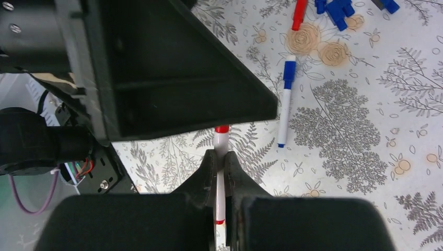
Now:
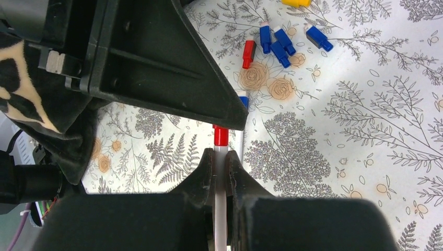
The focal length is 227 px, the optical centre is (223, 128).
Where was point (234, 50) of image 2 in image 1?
[281, 8]
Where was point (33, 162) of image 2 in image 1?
[57, 123]
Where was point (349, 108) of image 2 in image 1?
[408, 77]
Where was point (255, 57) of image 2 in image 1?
[306, 18]
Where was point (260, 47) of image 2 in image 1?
[312, 6]
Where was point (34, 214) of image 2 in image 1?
[64, 173]
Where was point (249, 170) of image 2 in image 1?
[294, 137]
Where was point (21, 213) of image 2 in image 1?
[52, 172]
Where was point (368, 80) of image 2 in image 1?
[433, 47]
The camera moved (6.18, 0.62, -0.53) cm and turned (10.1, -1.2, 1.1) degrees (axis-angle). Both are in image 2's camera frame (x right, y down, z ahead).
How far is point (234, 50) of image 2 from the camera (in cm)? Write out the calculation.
In image 1: (281, 8)
Lens distortion: small
Without the rotation = (281, 8) rotated by (-10.1, 1.2, -1.1) degrees = (280, 54)
Disparity in x = 280 − 234 = 46 px
Pixels from centre = 280 − 223 = 57 px
Depth = (focal length × move right − pixels from centre × move ahead) ÷ disparity = (227 × 6.18 − 57 × (-0.53)) ÷ 46 = (1402.86 − (-30.21)) ÷ 46 = 1433.07 ÷ 46 = 31.2 cm
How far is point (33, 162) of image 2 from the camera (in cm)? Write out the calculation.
In image 1: (57, 123)
Lens distortion: small
Without the rotation = (57, 123) rotated by (-10.1, 1.2, -1.1) degrees = (62, 166)
Disparity in x = 62 − 33 = 29 px
Pixels from centre = 62 − 223 = -161 px
Depth = (focal length × move right − pixels from centre × move ahead) ÷ disparity = (227 × 6.18 − (-161) × (-0.53)) ÷ 29 = (1402.86 − 85.33) ÷ 29 = 1317.53 ÷ 29 = 45.4 cm
